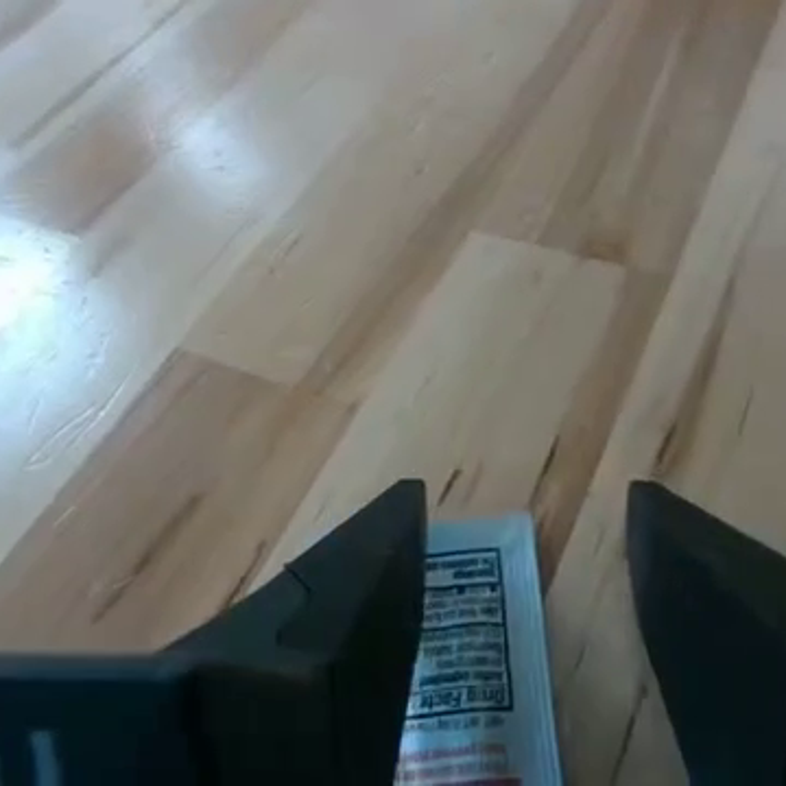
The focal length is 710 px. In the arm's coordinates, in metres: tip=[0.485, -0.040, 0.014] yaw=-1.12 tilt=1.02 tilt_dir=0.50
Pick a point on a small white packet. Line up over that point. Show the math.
Small white packet: pixel (472, 669)
Where the gripper would land: (538, 533)
Offset right in the picture: about -0.011 m
Offset up in the picture: about -0.020 m
Picture right, in the arm's axes = (cos(yaw), sin(yaw)) = (cos(-1.12), sin(-1.12)) = (0.436, -0.900)
Picture up, in the arm's axes = (-sin(yaw), cos(yaw)) = (0.900, 0.436)
Move = offset right * picture right + offset up * picture up = -0.011 * (0.436, -0.900) + (-0.020) * (0.900, 0.436) = (-0.023, 0.001) m
Target = tip + move = (0.485, -0.040) + (-0.023, 0.001) = (0.462, -0.039) m
Length of the move = sqrt((-0.023)^2 + 0.001^2) = 0.023 m
Lined up to begin with (within 0.02 m)? 0.023 >= 0.02, so no
